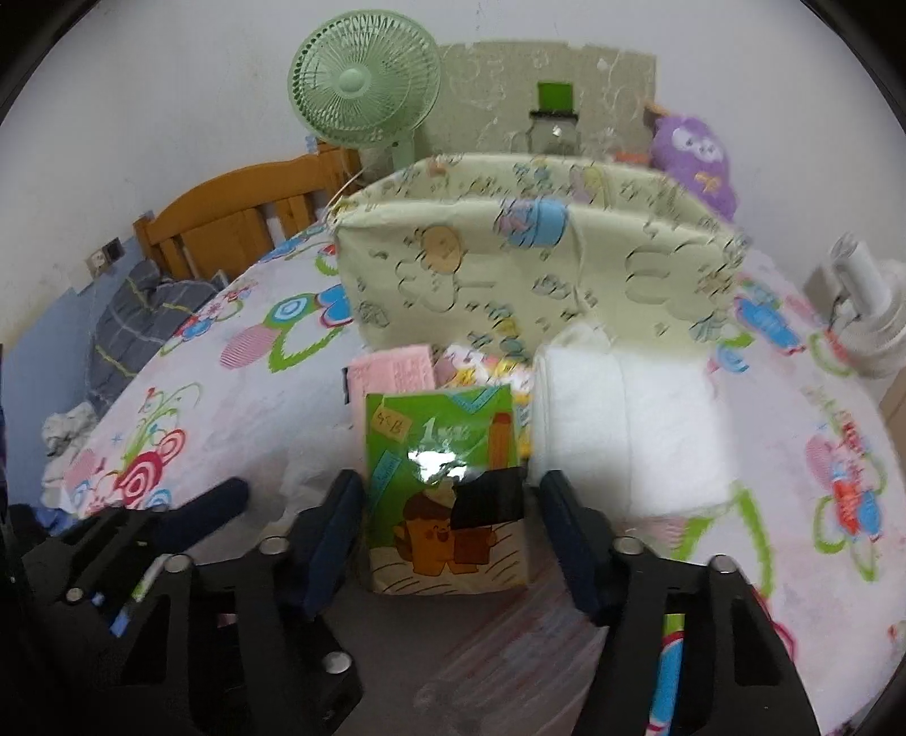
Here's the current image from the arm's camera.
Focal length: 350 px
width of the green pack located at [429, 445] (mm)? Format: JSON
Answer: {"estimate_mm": 49}
